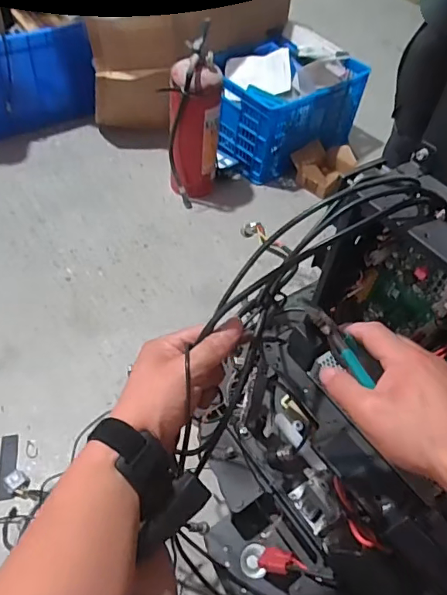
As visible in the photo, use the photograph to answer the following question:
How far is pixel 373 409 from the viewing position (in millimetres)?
341

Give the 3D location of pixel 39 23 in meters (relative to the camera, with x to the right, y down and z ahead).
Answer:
(-0.572, -0.850, 1.483)

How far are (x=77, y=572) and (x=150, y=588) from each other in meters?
0.075

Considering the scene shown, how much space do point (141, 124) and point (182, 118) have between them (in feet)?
1.107

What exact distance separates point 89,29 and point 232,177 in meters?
0.575

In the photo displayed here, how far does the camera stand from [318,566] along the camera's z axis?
27.39 inches

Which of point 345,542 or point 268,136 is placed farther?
point 268,136

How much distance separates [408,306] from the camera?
505mm

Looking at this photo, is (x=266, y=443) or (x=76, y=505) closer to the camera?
(x=76, y=505)

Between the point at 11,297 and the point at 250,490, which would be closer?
the point at 250,490

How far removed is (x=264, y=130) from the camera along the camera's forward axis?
4.531ft

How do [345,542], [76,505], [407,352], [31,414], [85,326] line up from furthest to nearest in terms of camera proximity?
[85,326]
[31,414]
[345,542]
[407,352]
[76,505]

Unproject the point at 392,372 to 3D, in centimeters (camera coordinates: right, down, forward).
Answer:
(12.6, 5.6, 35.8)

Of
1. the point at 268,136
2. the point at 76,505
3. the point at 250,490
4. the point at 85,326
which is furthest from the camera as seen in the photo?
the point at 268,136

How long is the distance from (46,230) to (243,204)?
1.889ft

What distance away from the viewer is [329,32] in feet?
6.233

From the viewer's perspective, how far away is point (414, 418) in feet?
1.068

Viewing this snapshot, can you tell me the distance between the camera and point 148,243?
1313 millimetres

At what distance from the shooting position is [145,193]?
143.2 cm

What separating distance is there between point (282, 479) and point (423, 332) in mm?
392

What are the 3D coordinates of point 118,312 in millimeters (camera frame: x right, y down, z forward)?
(-255, 37, 1164)

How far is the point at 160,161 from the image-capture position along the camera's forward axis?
150.8 centimetres

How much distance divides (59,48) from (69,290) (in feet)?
2.659
